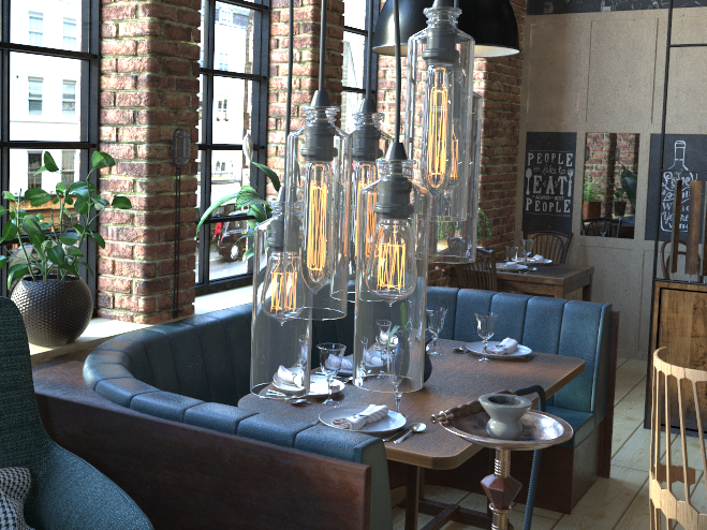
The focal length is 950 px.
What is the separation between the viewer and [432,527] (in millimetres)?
3746

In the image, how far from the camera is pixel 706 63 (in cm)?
674

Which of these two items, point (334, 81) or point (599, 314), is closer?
point (599, 314)

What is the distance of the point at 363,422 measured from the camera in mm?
2932

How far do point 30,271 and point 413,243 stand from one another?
2.41 m

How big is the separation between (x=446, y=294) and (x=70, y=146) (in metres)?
2.04

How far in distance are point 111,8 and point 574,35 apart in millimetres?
4497

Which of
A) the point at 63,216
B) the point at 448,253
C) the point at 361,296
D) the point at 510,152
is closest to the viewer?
the point at 361,296

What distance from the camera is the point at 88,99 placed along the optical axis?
11.7 ft

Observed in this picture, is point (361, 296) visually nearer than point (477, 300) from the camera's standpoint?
Yes

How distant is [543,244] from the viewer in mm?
7394

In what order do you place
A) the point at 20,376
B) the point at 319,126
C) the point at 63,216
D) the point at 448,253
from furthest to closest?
1. the point at 63,216
2. the point at 20,376
3. the point at 448,253
4. the point at 319,126

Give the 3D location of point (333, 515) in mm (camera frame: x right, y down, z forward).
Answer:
(-49, 588, 2262)

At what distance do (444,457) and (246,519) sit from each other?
2.05 ft

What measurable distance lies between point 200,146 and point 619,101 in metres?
3.92

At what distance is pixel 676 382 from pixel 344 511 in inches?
140

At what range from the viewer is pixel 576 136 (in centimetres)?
720

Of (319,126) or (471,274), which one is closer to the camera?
(319,126)

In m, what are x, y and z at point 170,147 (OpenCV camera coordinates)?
(-0.71, -0.45, 3.59)

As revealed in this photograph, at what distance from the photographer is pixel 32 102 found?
3.31 metres

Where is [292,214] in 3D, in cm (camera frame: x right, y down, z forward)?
(-7, -6, 110)

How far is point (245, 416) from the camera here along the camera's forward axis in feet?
8.04

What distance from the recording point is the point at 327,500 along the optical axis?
2264 millimetres
